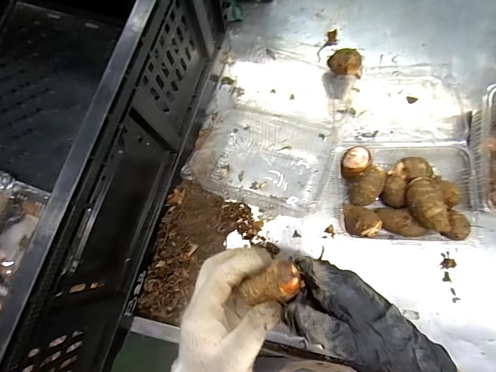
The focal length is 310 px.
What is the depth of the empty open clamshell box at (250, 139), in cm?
44.5
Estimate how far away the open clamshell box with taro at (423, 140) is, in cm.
42.0
